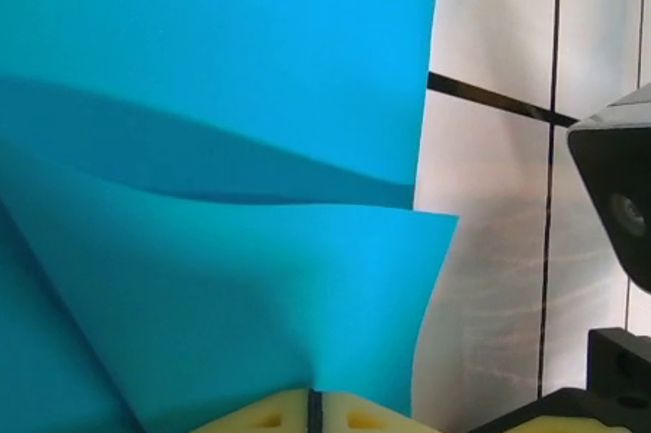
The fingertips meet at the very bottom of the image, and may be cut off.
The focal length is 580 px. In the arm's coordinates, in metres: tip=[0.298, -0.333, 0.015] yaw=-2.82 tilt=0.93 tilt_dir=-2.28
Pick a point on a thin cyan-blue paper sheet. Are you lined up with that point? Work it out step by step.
Thin cyan-blue paper sheet: pixel (172, 54)
Going straight down, the gripper lands at: (283, 409)
Error right in the picture ≈ -0.022 m
Error up in the picture ≈ 0.056 m
Picture right, in the arm's axes = (cos(yaw), sin(yaw)) = (cos(-2.82), sin(-2.82)) = (-0.949, -0.316)
Picture up, in the arm's axes = (-sin(yaw), cos(yaw)) = (0.316, -0.949)
Move = error right × picture right + error up × picture up = -0.022 × (-0.949, -0.316) + 0.056 × (0.316, -0.949) = (0.039, -0.046) m
Goal = tip + move = (0.298, -0.333) + (0.039, -0.046) = (0.337, -0.379) m
Distance to move = √(0.039² + (-0.046)²) = 0.060 m
Lined up (within 0.02 m)? 0.060 ≥ 0.02, so no
